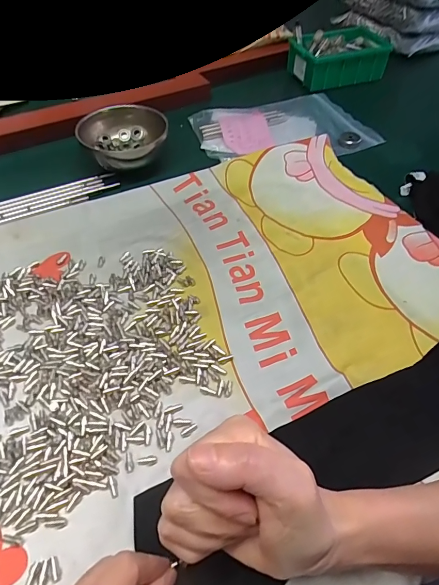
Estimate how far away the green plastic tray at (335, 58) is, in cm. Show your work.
Edge pixels: (287, 65), (392, 48)
True span ≈ 17.3 cm
Span in pixels = sqrt((392 - 287)^2 + (65 - 48)^2) = 106 px
Focal length ≈ 400 px
Depth = focal length * true span / span in pixels = 400 * 17.3 / 106 = 65.3 cm
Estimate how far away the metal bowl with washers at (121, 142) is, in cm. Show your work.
Edge pixels: (74, 136), (167, 136)
True span ≈ 11.5 cm
Span in pixels = 167 - 74 = 93 px
Depth = focal length * true span / span in pixels = 400 * 11.5 / 93 = 49.5 cm
